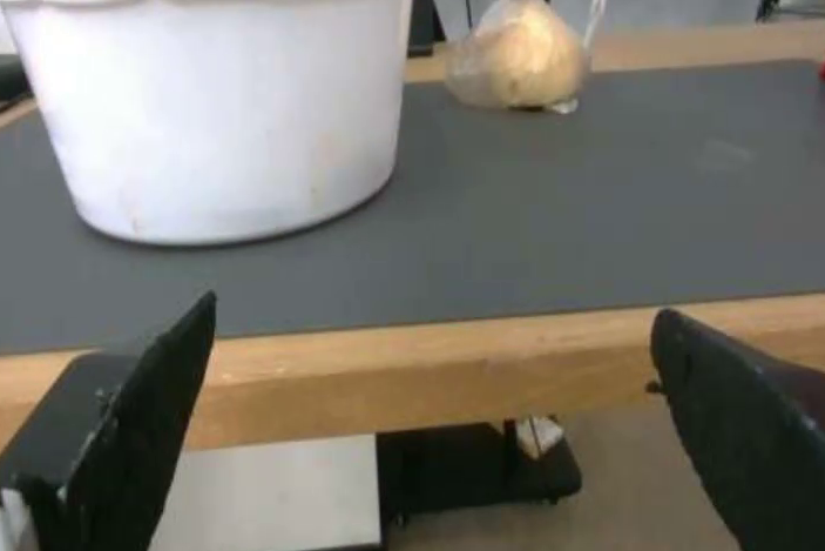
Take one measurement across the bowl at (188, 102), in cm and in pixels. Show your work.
Actual span ≈ 18.3 cm
Edges: (43, 116), (402, 82)
Span in the image = √((402 - 43)² + (116 - 82)²) = 361 px
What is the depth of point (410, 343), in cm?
22.3
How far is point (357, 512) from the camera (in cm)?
115.8
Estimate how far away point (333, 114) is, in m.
0.280
